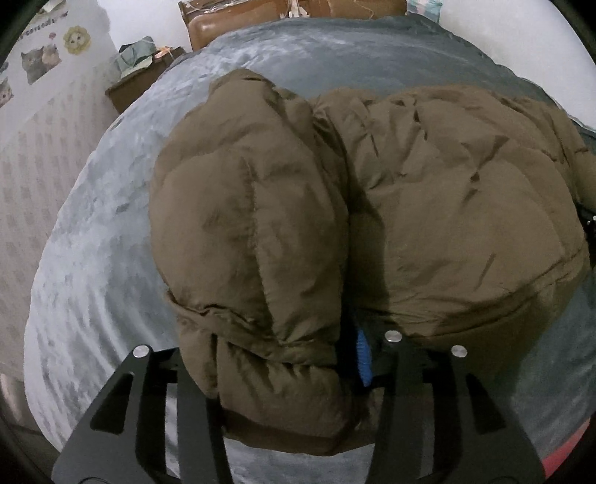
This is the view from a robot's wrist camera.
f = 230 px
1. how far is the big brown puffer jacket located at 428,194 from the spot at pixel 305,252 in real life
Looks like 0.095 m.
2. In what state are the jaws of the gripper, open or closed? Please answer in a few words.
The jaws are open.
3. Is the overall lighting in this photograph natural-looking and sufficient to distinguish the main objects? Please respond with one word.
Yes
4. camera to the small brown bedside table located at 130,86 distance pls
It's roughly 1.082 m from the lens.
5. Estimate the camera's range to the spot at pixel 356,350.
Roughly 0.075 m.
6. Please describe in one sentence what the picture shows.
The picture shows a brown padded garment lying on a bed with a grey-blue cover, with black gripper parts visible in the foreground.
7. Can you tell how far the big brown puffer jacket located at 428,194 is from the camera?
I'd say 0.123 m.
